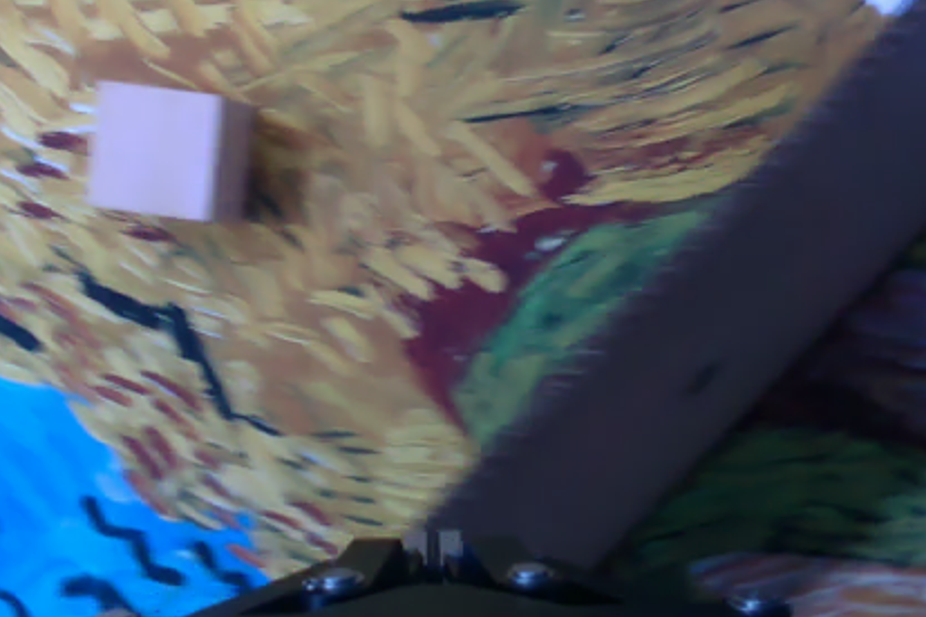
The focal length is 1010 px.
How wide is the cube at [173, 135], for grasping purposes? 7.5 centimetres.
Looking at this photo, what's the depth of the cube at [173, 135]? 47.6 centimetres.
